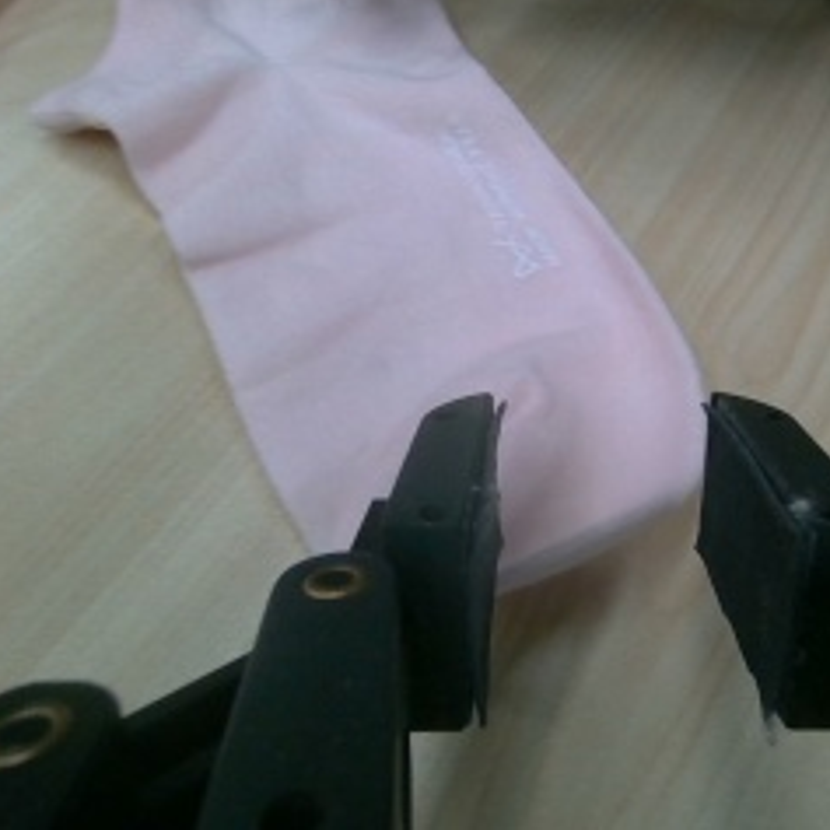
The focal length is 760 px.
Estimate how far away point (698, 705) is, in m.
0.120
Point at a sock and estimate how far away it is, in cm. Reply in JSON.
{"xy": [411, 271], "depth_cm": 15.1}
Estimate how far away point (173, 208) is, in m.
0.157
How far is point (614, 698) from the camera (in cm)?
11.9
